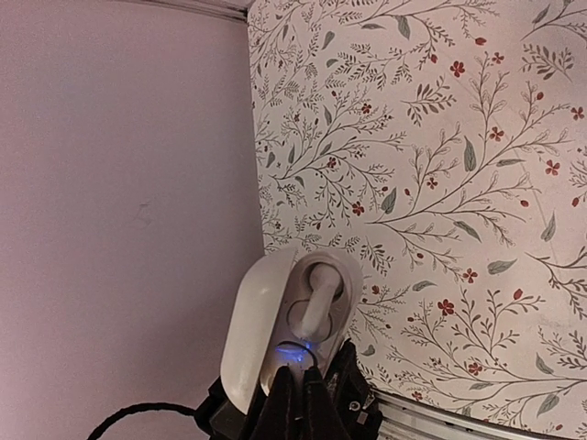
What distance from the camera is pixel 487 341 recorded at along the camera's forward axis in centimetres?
25.8

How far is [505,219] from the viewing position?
0.244 metres

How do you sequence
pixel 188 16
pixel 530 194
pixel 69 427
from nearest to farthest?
pixel 530 194, pixel 69 427, pixel 188 16

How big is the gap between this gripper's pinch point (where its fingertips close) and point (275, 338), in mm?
15

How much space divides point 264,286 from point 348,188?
0.323 m

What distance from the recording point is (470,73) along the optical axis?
25.4 cm

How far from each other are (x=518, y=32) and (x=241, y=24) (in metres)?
0.619

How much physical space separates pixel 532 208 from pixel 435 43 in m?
0.196

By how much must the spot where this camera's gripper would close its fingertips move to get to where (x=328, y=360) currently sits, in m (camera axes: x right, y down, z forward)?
(0.011, -0.002, 0.009)

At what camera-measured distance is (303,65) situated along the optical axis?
45.0 cm

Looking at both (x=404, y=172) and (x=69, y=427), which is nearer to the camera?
(x=404, y=172)

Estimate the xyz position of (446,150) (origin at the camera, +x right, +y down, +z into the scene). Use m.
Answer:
(0.154, -0.068, 0.288)

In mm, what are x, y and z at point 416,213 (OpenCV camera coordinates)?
(133, -5, 323)

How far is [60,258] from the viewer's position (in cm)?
41.0

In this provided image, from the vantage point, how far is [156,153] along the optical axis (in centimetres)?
52.2

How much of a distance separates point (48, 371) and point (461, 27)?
753 mm

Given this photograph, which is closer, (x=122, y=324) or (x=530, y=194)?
(x=530, y=194)

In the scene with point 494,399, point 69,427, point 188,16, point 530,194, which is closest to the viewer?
point 530,194

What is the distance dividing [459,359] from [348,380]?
8.76 inches

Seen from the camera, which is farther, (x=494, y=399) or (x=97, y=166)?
(x=97, y=166)

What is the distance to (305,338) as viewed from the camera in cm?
9.8

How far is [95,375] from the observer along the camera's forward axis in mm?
421

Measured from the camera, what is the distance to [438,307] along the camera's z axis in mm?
305

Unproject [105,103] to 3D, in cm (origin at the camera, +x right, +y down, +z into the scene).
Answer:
(-33.7, -20.5, 46.3)

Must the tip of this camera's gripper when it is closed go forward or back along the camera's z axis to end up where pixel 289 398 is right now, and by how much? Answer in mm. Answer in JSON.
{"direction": "back", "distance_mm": 20}

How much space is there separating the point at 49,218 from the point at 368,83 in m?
0.520

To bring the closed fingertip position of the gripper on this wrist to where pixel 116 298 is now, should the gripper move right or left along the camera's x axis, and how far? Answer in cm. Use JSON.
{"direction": "left", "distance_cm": 30.6}
